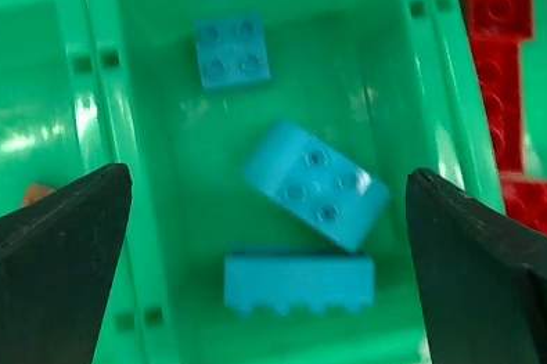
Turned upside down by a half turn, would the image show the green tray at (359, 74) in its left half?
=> Yes.
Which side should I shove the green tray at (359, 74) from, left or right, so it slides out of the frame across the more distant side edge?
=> Right.
